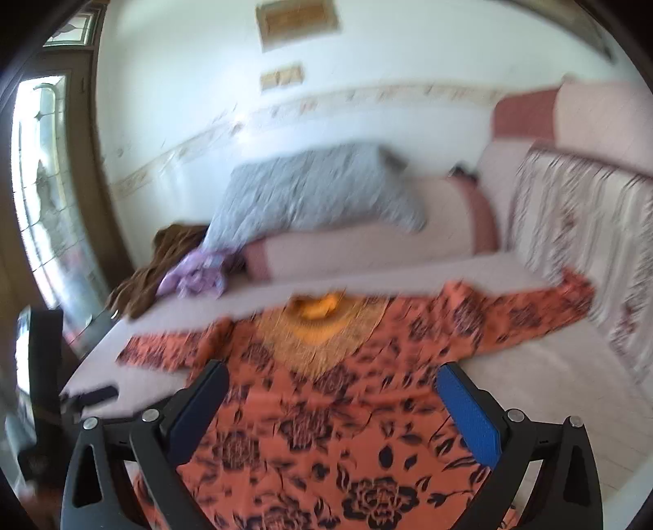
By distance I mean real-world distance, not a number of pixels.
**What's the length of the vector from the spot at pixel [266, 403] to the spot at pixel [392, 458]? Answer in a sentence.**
The distance is about 7.9 inches.

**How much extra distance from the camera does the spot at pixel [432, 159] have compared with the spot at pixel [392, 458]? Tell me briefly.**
Estimated 21.6 inches.

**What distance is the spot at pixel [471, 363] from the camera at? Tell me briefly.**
Close to 13.2 inches.

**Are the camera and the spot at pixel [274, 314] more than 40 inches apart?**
no

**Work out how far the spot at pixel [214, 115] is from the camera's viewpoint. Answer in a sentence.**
That's 31.6 inches.

